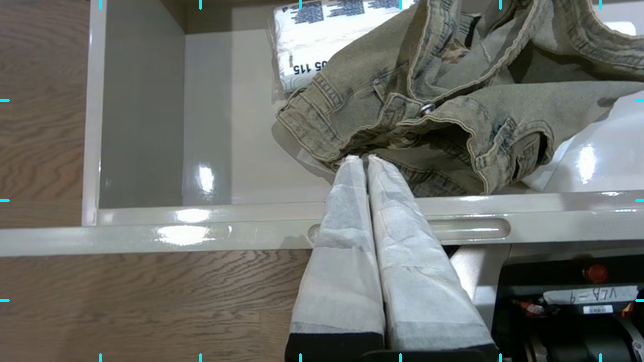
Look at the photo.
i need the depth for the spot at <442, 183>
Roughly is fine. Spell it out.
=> Forty-two centimetres.
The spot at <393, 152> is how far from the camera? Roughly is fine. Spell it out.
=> Forty centimetres.
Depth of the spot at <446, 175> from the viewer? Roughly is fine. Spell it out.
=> Forty-two centimetres.
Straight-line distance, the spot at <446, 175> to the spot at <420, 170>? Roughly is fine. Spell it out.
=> Three centimetres.
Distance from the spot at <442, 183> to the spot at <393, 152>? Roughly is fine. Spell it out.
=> Seven centimetres.
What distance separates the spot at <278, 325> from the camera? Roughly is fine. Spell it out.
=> Seventy-six centimetres.
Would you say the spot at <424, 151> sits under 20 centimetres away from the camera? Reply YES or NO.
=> NO.
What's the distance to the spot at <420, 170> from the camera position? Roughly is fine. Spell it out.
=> Forty-two centimetres.
